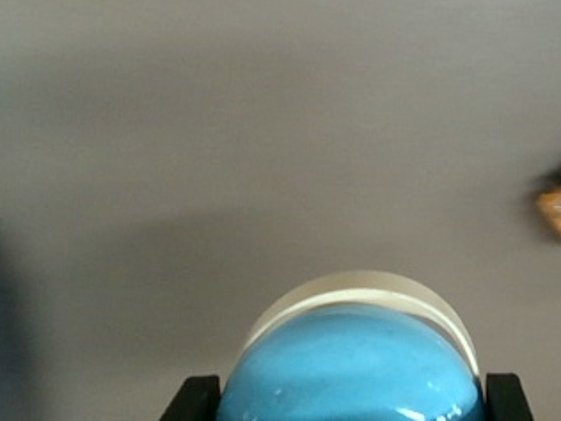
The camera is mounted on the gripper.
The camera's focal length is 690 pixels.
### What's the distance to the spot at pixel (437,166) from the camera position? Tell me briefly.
The estimated depth of the spot at pixel (437,166) from the camera is 11.3 in.

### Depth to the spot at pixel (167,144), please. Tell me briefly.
Along the camera's viewing axis, the spot at pixel (167,144) is 11.4 in out.

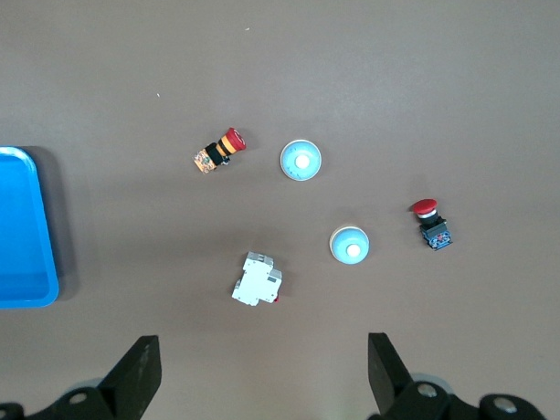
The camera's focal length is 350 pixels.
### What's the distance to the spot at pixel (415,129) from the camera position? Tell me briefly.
The estimated depth of the spot at pixel (415,129) from the camera is 21.3 in.

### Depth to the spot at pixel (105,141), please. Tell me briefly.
Along the camera's viewing axis, the spot at pixel (105,141) is 22.0 in out.

